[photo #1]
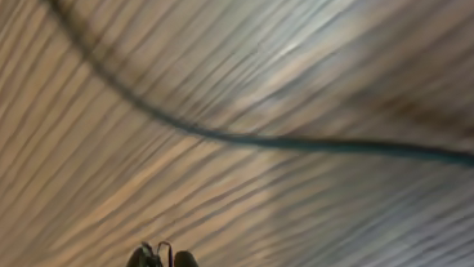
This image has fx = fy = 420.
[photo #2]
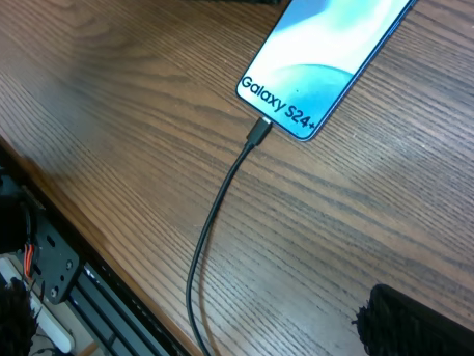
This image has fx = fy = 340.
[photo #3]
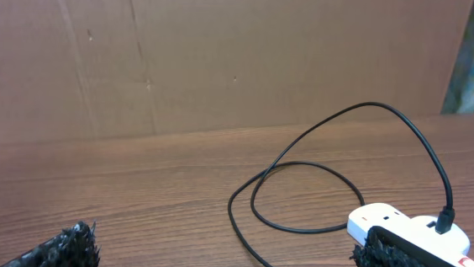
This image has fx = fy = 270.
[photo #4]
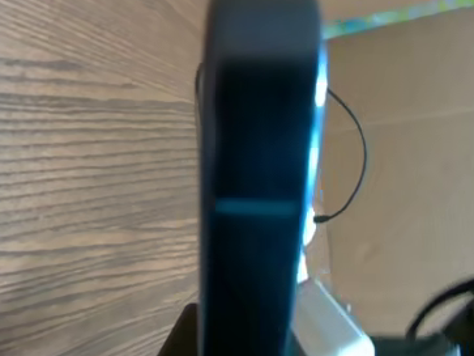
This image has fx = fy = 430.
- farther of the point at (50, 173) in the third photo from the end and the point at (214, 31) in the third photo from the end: point at (50, 173) in the third photo from the end
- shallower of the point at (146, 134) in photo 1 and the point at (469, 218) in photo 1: point at (469, 218) in photo 1
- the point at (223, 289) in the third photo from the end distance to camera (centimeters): 29.1
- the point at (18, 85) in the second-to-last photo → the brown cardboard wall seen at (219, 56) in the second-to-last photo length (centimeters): 44.9
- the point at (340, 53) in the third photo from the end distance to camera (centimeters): 24.3
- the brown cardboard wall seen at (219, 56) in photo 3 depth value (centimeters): 59.1
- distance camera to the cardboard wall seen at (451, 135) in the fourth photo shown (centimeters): 89.4
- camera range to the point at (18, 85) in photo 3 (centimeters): 59.6
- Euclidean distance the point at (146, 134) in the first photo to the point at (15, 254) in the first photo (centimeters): 13.3
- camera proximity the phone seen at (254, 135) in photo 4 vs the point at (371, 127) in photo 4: phone seen at (254, 135) in photo 4
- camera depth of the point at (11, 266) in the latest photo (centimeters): 23.4
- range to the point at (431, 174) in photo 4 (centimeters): 91.1
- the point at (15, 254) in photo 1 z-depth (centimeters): 25.1
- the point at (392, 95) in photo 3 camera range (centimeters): 64.2
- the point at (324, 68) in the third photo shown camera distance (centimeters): 61.0
